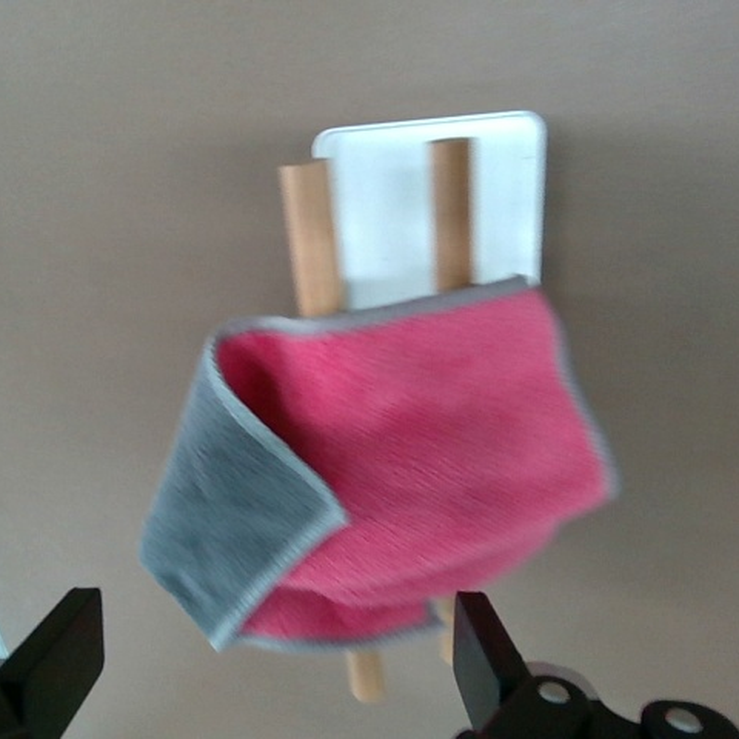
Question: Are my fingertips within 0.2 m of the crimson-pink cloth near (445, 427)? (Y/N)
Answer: Y

